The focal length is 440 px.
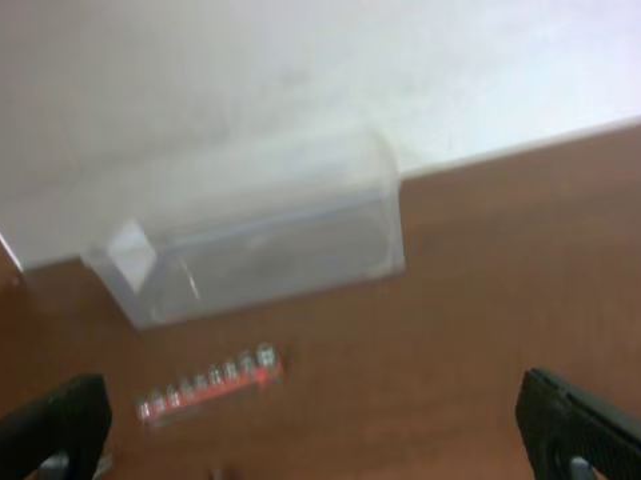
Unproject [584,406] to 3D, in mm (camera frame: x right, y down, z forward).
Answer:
(45, 29, 74)

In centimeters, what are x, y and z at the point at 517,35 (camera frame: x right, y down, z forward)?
(24.5, -25.6, 53.9)

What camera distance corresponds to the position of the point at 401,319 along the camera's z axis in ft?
1.238

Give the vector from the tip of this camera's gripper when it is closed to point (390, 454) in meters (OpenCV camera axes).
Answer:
(0.046, 0.102, 0.178)

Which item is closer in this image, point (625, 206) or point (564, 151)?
point (625, 206)

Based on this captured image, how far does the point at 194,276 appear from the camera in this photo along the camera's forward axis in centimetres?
42.9

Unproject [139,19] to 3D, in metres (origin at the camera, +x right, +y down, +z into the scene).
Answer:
(-0.227, -0.276, 0.537)

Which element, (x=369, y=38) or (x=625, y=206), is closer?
(x=625, y=206)

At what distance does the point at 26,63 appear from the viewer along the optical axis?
0.562 m

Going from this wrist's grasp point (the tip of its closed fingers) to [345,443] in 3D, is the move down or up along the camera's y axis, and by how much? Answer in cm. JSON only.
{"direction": "down", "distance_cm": 10.2}

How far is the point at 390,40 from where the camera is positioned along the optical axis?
0.545 meters

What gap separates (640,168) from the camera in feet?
1.588

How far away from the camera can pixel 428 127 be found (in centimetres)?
59.4

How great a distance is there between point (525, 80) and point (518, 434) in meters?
0.467

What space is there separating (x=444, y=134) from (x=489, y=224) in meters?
0.183

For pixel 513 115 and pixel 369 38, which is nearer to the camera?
pixel 369 38

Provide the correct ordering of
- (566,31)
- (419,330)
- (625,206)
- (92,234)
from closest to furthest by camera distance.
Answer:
(419,330) < (625,206) < (566,31) < (92,234)

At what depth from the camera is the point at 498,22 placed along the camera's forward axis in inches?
20.97

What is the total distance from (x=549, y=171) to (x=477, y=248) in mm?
185

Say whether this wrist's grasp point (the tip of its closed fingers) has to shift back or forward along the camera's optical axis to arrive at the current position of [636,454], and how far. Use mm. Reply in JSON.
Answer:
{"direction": "back", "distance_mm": 33}

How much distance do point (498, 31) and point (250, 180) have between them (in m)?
0.380

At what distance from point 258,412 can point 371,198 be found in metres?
0.206

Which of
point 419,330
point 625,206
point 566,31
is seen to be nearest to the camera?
point 419,330

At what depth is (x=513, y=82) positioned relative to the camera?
56.5 centimetres

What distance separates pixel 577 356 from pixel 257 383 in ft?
0.779

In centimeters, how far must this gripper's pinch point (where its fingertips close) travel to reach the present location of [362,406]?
23.3

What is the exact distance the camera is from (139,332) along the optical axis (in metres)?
0.464
